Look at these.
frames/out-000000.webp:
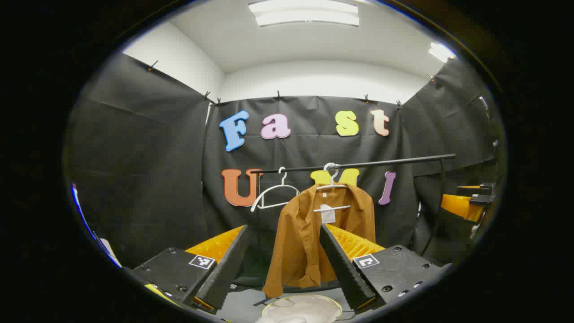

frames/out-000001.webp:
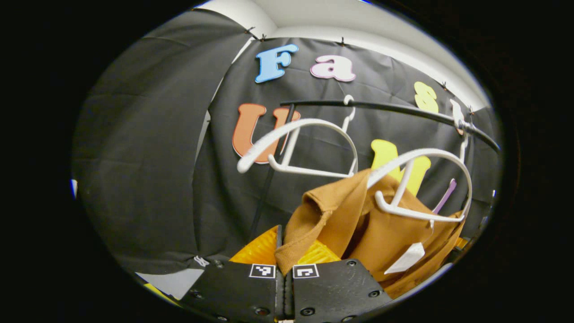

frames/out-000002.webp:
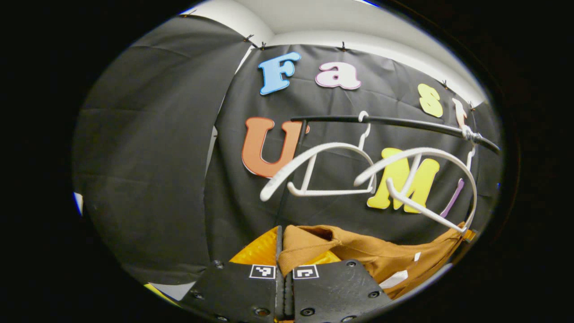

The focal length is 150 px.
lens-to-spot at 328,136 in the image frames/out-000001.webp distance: 56.2 cm.
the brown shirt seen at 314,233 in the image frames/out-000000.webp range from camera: 43.3 cm.
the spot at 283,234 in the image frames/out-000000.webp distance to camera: 44.2 cm.
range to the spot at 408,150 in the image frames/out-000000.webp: 80.4 cm.
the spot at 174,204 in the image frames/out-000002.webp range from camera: 50.2 cm.
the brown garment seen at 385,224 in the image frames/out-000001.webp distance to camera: 14.3 cm.
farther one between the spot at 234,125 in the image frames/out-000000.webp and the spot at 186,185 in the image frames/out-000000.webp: The spot at 234,125 in the image frames/out-000000.webp.
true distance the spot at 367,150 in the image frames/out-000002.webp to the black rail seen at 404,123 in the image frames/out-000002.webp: 35.9 cm.
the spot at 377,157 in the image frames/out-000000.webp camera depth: 91.5 cm.
